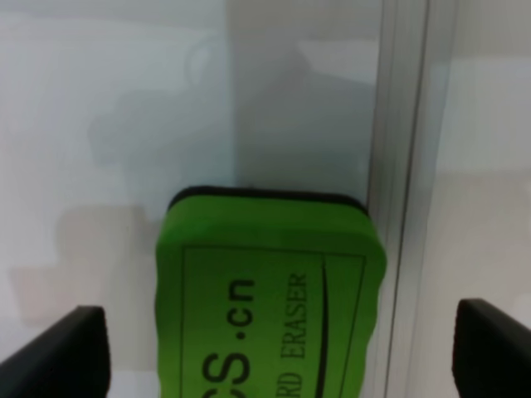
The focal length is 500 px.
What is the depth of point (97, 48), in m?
0.125
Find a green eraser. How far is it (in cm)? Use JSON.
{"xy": [271, 275], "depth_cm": 12.9}
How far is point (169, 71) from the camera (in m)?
0.128
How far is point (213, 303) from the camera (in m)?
0.131
